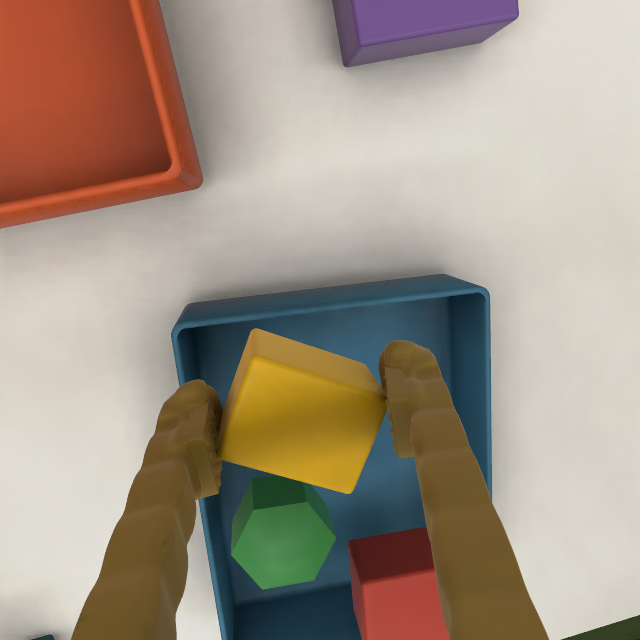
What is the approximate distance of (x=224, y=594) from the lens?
25.1 cm

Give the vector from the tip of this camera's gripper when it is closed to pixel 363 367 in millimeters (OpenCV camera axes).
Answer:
(21, -10, -1)

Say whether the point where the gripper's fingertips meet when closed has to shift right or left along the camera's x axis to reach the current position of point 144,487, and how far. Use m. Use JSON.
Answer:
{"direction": "left", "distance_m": 0.035}

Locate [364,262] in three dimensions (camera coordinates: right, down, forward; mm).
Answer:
(23, -30, 257)

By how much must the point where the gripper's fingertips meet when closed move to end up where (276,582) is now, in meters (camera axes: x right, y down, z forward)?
(-0.012, 0.080, 0.031)

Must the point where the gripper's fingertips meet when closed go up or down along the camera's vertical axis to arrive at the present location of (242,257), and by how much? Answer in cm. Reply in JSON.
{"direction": "up", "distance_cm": 5.7}

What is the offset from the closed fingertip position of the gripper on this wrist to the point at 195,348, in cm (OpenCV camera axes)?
(-5.6, -1.2, 7.9)

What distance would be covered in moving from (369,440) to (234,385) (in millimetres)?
46

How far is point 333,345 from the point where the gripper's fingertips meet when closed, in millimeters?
92

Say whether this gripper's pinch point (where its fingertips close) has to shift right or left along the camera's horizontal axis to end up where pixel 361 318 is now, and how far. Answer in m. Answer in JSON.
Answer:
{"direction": "right", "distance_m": 0.028}

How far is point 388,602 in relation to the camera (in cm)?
21.5

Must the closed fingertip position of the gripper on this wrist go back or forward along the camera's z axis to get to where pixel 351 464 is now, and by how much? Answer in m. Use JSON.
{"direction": "back", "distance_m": 0.023}

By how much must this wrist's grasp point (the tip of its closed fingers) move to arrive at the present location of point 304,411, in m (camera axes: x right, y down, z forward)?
(0.002, 0.000, -0.029)

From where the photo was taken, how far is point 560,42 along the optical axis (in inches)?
9.75

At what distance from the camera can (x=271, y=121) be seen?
0.236 m

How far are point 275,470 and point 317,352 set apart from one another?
4.1 centimetres

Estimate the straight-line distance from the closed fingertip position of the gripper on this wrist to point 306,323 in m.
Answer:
0.089

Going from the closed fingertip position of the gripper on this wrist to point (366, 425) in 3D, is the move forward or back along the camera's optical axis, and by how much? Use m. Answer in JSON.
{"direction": "back", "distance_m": 0.025}

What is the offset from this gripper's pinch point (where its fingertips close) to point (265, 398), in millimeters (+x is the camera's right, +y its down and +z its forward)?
(-9, -4, -31)

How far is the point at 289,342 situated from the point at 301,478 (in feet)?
0.144
